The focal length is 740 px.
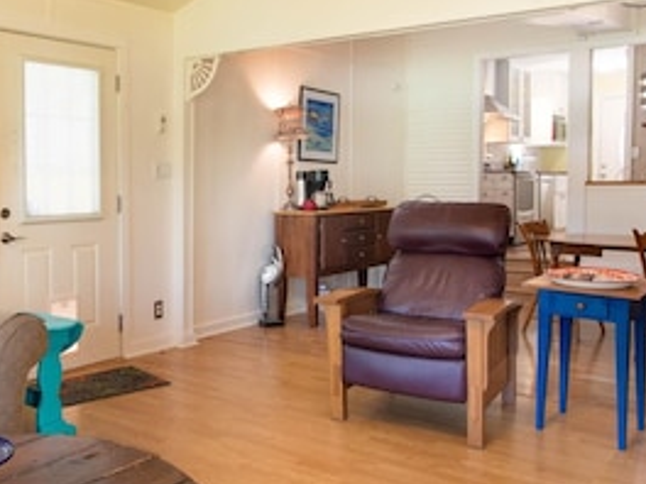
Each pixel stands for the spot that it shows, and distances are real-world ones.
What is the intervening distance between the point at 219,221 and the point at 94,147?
1374 millimetres

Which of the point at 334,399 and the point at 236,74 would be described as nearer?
the point at 334,399

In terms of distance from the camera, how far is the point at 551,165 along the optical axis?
10658mm

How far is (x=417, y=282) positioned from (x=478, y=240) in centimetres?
38

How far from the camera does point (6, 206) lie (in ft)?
13.4

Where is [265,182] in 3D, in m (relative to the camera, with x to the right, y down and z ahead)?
(-0.51, -0.51, 6.25)

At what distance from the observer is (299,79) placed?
6.55 meters

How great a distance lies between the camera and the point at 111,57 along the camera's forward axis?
4.68 meters

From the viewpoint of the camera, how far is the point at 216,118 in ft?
18.5

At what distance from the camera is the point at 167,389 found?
4165 millimetres

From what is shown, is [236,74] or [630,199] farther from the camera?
[630,199]

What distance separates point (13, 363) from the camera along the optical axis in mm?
2778

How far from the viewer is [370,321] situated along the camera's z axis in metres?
3.69

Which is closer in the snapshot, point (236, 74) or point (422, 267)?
point (422, 267)

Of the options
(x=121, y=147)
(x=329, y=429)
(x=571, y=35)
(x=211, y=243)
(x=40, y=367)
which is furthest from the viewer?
(x=571, y=35)

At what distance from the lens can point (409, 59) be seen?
7.86 m

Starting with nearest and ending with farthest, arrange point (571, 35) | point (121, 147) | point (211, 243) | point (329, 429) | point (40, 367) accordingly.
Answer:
point (40, 367), point (329, 429), point (121, 147), point (211, 243), point (571, 35)

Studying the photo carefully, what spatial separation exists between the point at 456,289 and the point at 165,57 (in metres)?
2.58

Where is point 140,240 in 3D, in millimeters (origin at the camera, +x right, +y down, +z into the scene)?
(-1268, -10, 4962)

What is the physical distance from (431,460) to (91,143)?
2836mm

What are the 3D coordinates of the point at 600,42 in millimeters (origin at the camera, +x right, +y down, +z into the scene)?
(2446, -1807, 7142)

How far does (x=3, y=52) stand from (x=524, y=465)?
11.2 ft

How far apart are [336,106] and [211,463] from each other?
4600mm
